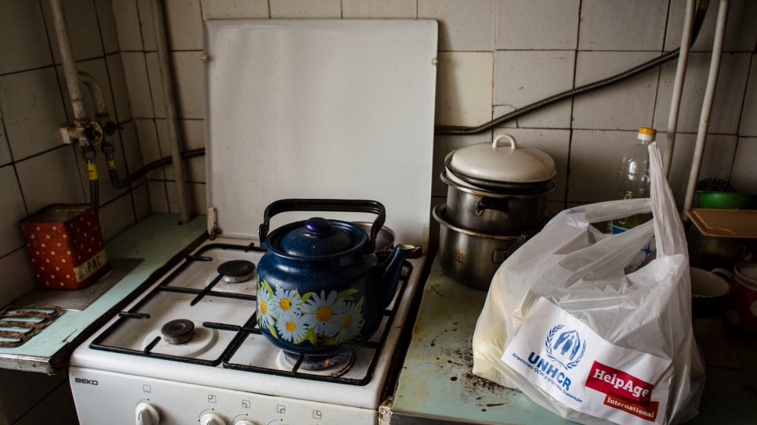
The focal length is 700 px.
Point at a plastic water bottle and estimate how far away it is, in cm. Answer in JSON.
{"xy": [634, 179], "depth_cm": 148.1}
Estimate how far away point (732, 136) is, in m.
1.442
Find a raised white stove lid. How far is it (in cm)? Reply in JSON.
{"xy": [320, 118], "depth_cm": 157.0}
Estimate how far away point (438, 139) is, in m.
1.583
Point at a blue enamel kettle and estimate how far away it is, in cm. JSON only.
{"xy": [323, 279], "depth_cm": 109.9}
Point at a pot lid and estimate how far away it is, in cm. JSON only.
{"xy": [502, 162], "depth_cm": 132.9}
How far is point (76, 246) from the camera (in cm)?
137.8
